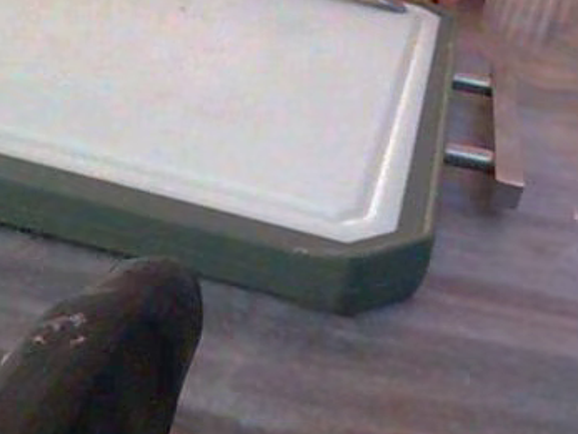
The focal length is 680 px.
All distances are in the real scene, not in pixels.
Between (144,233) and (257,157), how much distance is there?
0.05m

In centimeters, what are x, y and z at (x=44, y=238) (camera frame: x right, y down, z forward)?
(-6.7, 0.6, 19.4)

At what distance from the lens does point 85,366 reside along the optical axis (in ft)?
0.22

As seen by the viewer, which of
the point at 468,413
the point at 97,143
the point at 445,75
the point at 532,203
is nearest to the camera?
the point at 468,413

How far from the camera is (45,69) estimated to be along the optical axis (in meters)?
0.24

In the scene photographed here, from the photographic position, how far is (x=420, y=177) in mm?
219

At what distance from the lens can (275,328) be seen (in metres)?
0.17

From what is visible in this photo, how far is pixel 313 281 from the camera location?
0.18 meters

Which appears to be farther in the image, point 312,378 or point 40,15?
point 40,15

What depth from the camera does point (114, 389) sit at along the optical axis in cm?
7.0

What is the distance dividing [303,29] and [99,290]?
0.886 ft

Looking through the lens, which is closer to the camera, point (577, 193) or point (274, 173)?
point (274, 173)

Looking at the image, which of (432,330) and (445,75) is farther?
(445,75)

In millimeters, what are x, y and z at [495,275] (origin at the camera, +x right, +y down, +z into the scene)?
(64, 18, 202)

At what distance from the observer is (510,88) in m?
0.33

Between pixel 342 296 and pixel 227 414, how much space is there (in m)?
0.04

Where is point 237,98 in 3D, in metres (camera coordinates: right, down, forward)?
(-0.018, -0.042, 0.248)

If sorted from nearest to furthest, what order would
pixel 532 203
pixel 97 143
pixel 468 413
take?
pixel 468 413
pixel 97 143
pixel 532 203

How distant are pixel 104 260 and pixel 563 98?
0.27 metres

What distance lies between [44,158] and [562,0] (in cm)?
31.6

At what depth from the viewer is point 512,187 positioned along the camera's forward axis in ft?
0.77

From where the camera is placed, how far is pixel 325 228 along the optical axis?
18.7 cm
